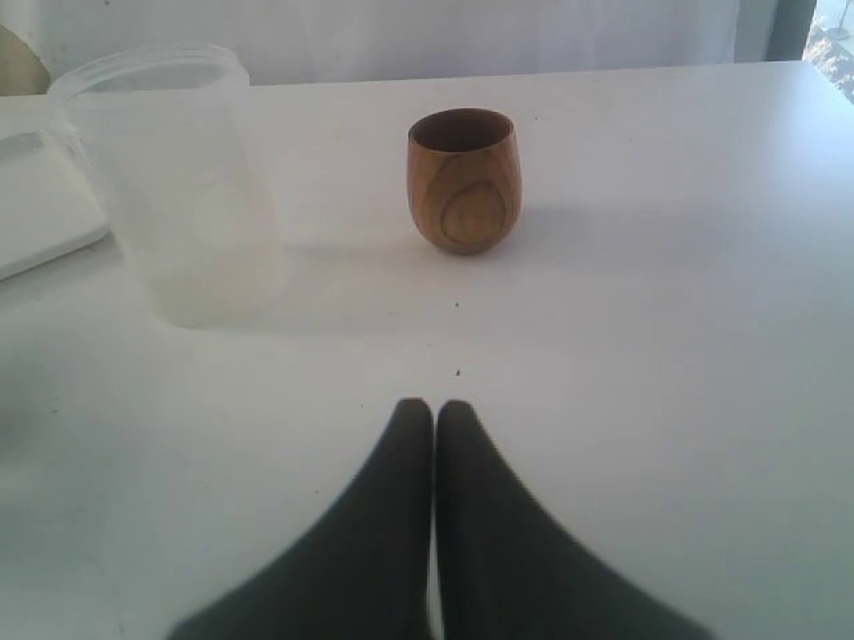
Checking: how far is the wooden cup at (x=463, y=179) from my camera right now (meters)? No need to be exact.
0.42

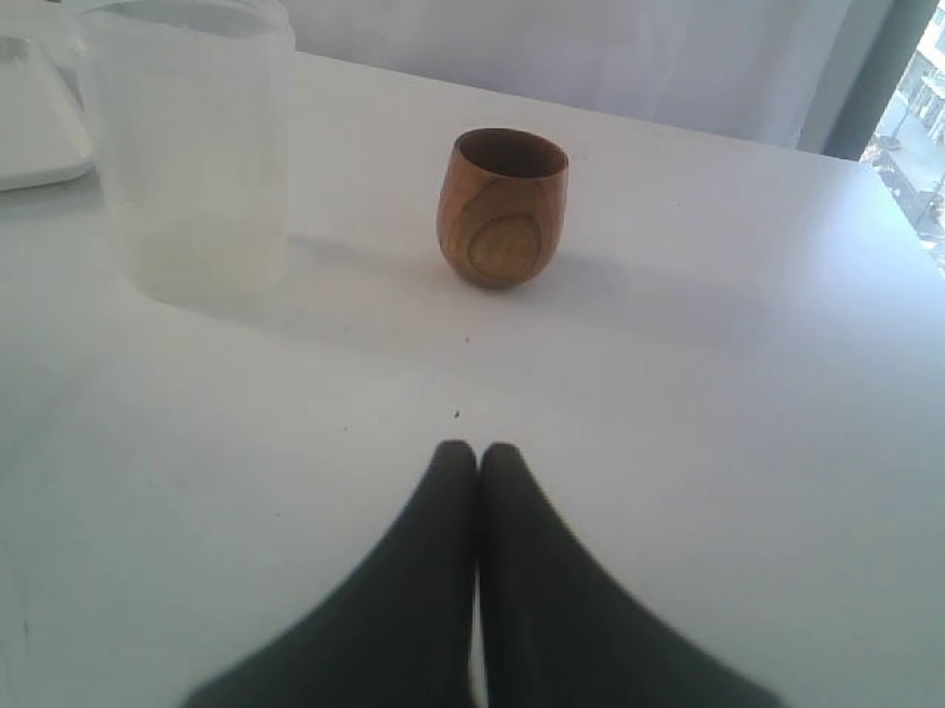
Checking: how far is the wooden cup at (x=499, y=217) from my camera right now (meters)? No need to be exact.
0.39

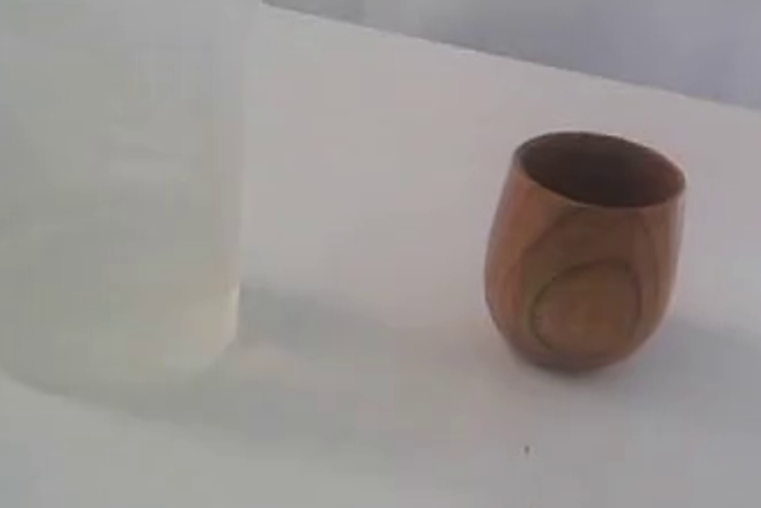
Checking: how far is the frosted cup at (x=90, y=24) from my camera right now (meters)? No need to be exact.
0.33

